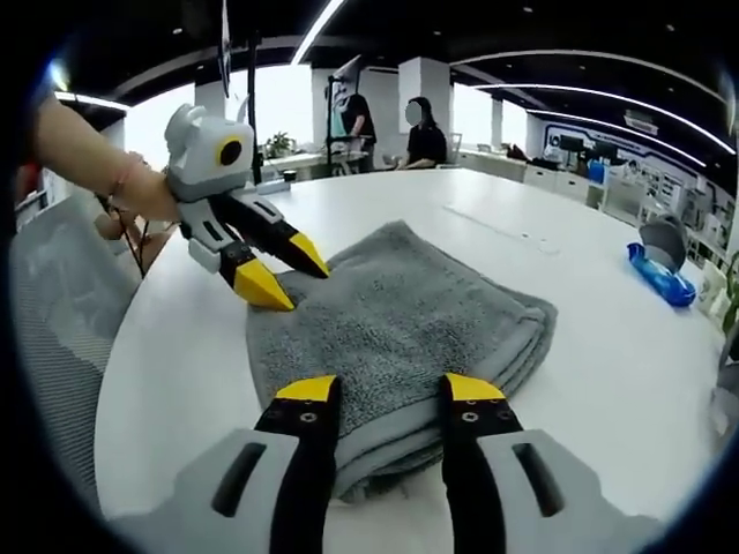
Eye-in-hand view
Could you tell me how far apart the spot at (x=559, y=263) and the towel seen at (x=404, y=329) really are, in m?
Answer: about 0.265 metres
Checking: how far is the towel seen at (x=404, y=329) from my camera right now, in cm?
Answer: about 14.4 centimetres
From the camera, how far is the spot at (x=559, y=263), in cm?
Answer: about 27.1 centimetres
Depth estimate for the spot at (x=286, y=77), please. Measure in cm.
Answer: about 303.3 centimetres
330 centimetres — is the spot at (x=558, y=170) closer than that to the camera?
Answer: yep
